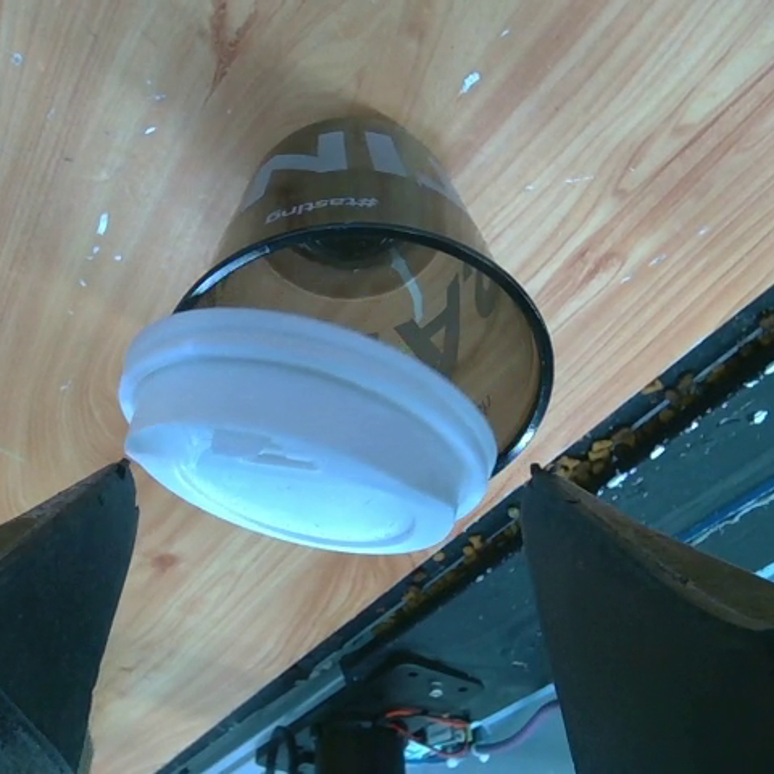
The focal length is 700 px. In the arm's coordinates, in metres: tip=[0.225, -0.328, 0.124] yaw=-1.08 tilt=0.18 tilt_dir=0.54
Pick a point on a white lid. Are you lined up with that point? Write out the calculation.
White lid: at (300, 428)
Where the gripper would land: (328, 475)
Error right in the image: about -0.005 m
Error up in the image: about 0.027 m
Image right, in the arm's axes = (cos(yaw), sin(yaw)) = (cos(-1.08), sin(-1.08)) = (0.471, -0.882)
Image up, in the arm's axes = (-sin(yaw), cos(yaw)) = (0.882, 0.471)
Move = error right * image right + error up * image up = -0.005 * (0.471, -0.882) + 0.027 * (0.882, 0.471) = (0.021, 0.017) m
New position = tip + move = (0.225, -0.328) + (0.021, 0.017) = (0.246, -0.311) m
Distance to move = sqrt(0.021^2 + 0.017^2) = 0.027 m
Lined up (within 0.02 m)? 0.027 >= 0.02, so no
